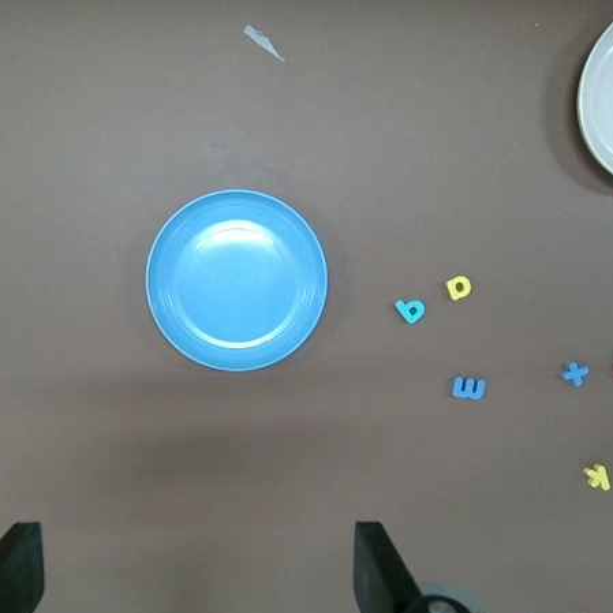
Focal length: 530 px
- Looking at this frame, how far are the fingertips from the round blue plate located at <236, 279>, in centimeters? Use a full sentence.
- Measured from the fingertips, the round blue plate located at <236, 279> is 44.7 cm away.
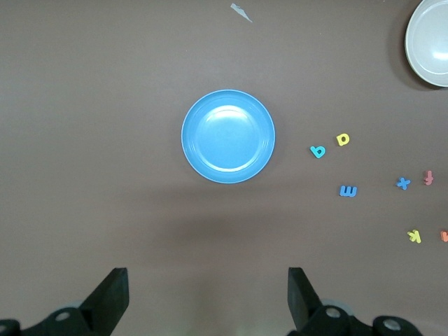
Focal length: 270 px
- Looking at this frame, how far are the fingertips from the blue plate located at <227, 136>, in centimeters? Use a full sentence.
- Measured from the fingertips, the blue plate located at <227, 136> is 44.7 cm away.
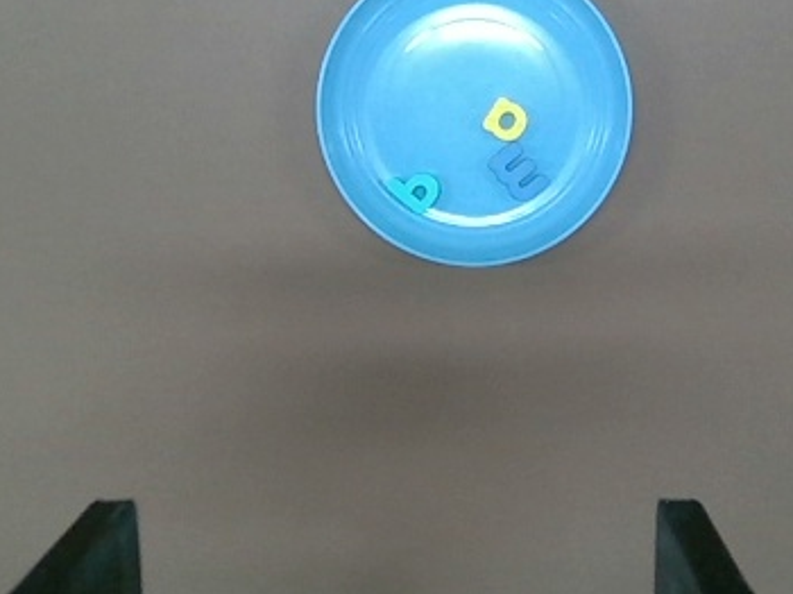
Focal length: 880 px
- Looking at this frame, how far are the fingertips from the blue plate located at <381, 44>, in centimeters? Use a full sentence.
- Measured from the fingertips, the blue plate located at <381, 44> is 42.6 cm away.
